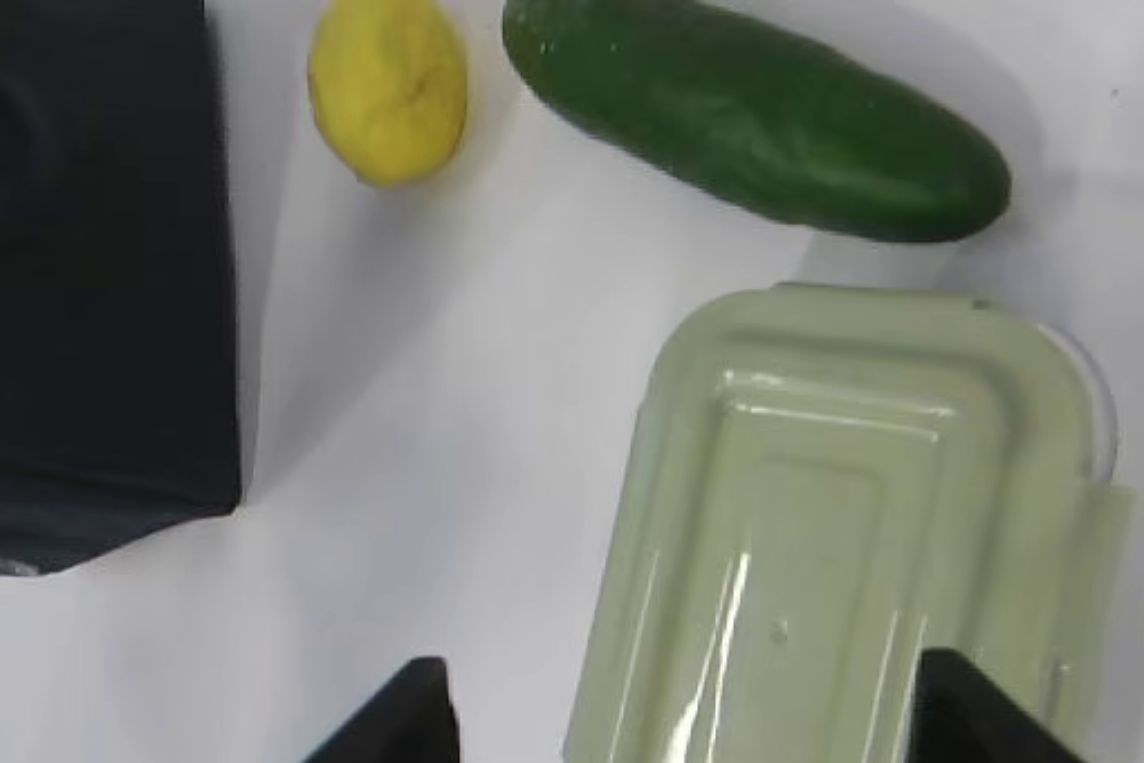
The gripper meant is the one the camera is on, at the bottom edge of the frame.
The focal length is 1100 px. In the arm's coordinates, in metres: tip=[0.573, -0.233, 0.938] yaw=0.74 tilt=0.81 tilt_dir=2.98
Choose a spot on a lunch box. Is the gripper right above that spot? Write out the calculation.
Lunch box: pixel (846, 651)
Spot straight below the gripper: (1042, 705)
Error right in the picture ≈ -0.022 m
Error up in the picture ≈ 0.012 m
Picture right, in the arm's axes = (cos(yaw), sin(yaw)) = (cos(0.74), sin(0.74)) = (0.738, 0.674)
Picture up, in the arm's axes = (-sin(yaw), cos(yaw)) = (-0.674, 0.738)
Move = error right * picture right + error up * picture up = -0.022 * (0.738, 0.674) + 0.012 * (-0.674, 0.738) = (-0.024, -0.006) m
New position = tip + move = (0.573, -0.233) + (-0.024, -0.006) = (0.549, -0.239) m
Length of the move = sqrt((-0.024)^2 + (-0.006)^2) = 0.025 m
Lined up (within 0.02 m)? 0.025 >= 0.02, so no
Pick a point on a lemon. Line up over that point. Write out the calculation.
Lemon: pixel (386, 84)
Spot straight below the gripper: (1042, 705)
Error right in the picture ≈ -0.180 m
Error up in the picture ≈ 0.194 m
Picture right, in the arm's axes = (cos(yaw), sin(yaw)) = (cos(0.74), sin(0.74)) = (0.738, 0.674)
Picture up, in the arm's axes = (-sin(yaw), cos(yaw)) = (-0.674, 0.738)
Move = error right * picture right + error up * picture up = -0.180 * (0.738, 0.674) + 0.194 * (-0.674, 0.738) = (-0.264, 0.022) m
New position = tip + move = (0.573, -0.233) + (-0.264, 0.022) = (0.309, -0.211) m
Length of the move = sqrt((-0.264)^2 + 0.022^2) = 0.265 m
Lined up before moving (within 0.02 m)? 0.265 >= 0.02, so no
